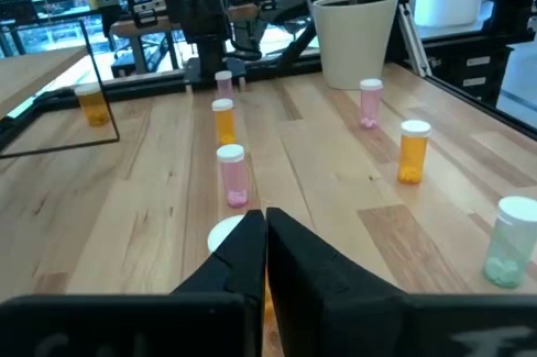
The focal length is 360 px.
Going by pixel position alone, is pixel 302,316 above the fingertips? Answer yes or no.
no
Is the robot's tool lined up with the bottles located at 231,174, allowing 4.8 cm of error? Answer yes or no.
no
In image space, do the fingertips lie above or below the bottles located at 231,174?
below
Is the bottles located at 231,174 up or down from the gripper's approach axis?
down
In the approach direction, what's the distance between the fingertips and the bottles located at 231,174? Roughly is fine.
23 cm
